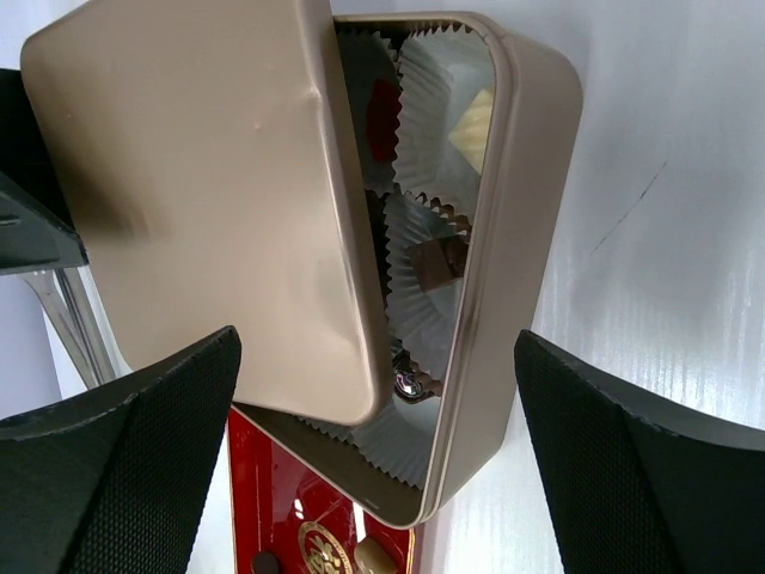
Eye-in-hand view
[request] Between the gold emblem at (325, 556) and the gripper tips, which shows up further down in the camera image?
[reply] the gold emblem at (325, 556)
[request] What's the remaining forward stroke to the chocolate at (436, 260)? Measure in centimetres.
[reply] about 5.0 centimetres
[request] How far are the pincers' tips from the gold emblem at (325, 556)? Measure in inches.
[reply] about 9.7 inches
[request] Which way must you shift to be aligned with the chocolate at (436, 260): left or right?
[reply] right
